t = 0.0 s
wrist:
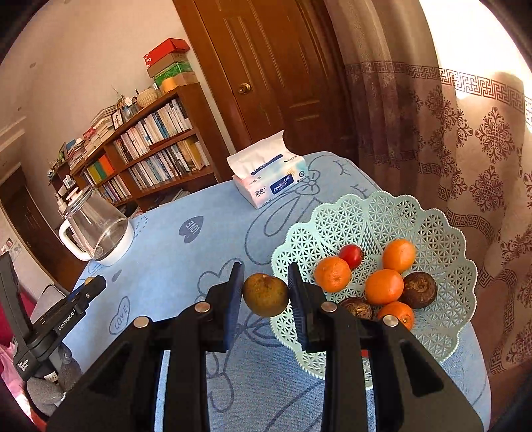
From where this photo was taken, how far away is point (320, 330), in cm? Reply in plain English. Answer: Point (320, 330) lies at roughly 7 cm from the camera.
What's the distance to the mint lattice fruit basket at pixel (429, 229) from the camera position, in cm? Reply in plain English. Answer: Measured from the camera, the mint lattice fruit basket at pixel (429, 229) is 18 cm away.
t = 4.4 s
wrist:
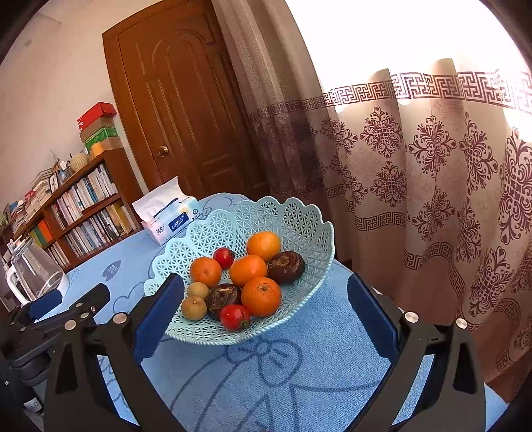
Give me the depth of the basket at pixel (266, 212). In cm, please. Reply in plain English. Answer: The range from the camera to the basket at pixel (266, 212) is 29 cm.
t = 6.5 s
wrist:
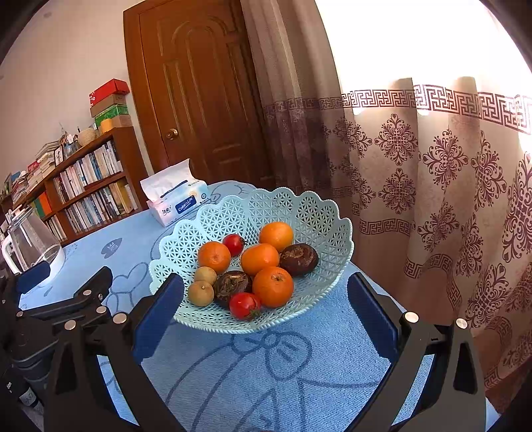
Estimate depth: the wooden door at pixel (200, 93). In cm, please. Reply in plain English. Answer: The camera sees the wooden door at pixel (200, 93) at a depth of 104 cm.
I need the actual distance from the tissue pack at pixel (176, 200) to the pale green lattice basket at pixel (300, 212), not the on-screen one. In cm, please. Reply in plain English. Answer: The tissue pack at pixel (176, 200) and the pale green lattice basket at pixel (300, 212) are 25 cm apart.
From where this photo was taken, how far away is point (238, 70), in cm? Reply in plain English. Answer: In camera coordinates, point (238, 70) has a depth of 100 cm.
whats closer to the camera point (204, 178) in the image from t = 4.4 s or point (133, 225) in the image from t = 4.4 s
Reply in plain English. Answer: Weighing point (204, 178) in the image from t = 4.4 s against point (133, 225) in the image from t = 4.4 s for camera distance, the nearer is point (133, 225) in the image from t = 4.4 s.
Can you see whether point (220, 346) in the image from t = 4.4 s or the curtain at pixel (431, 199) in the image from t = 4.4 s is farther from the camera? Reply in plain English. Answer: Given point (220, 346) in the image from t = 4.4 s and the curtain at pixel (431, 199) in the image from t = 4.4 s, the farther one from the lens is the curtain at pixel (431, 199) in the image from t = 4.4 s.
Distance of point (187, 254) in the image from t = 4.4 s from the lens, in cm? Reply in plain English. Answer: Along the camera's viewing axis, point (187, 254) in the image from t = 4.4 s is 27 cm out.
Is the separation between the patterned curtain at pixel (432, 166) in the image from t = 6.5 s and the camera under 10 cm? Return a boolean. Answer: False
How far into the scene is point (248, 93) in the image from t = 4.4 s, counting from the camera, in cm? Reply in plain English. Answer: The distance between the lens and point (248, 93) in the image from t = 4.4 s is 85 cm.
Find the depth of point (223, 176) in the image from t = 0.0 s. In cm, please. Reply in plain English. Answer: The estimated depth of point (223, 176) in the image from t = 0.0 s from the camera is 120 cm.
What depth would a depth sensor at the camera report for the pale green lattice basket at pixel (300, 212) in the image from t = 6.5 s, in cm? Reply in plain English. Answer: From where the picture was taken, the pale green lattice basket at pixel (300, 212) in the image from t = 6.5 s is about 27 cm away.
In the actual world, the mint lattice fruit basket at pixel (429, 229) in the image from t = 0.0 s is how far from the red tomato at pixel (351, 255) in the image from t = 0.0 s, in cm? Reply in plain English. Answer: The mint lattice fruit basket at pixel (429, 229) in the image from t = 0.0 s and the red tomato at pixel (351, 255) in the image from t = 0.0 s are 10 cm apart.
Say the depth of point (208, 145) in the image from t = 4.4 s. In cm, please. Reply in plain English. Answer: As far as I can tell, point (208, 145) in the image from t = 4.4 s is 119 cm from the camera.
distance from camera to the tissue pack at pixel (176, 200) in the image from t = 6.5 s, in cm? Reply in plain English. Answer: The depth at the tissue pack at pixel (176, 200) in the image from t = 6.5 s is 39 cm.
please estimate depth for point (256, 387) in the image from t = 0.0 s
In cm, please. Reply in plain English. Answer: The distance from the camera to point (256, 387) in the image from t = 0.0 s is 15 cm.
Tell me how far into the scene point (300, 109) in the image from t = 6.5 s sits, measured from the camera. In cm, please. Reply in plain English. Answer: The z-distance from the camera to point (300, 109) in the image from t = 6.5 s is 75 cm.
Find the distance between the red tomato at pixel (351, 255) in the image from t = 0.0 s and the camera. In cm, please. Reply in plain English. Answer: From the lens, the red tomato at pixel (351, 255) in the image from t = 0.0 s is about 21 cm away.
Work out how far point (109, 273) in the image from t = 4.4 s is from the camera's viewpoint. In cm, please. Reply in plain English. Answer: The depth at point (109, 273) in the image from t = 4.4 s is 35 cm.
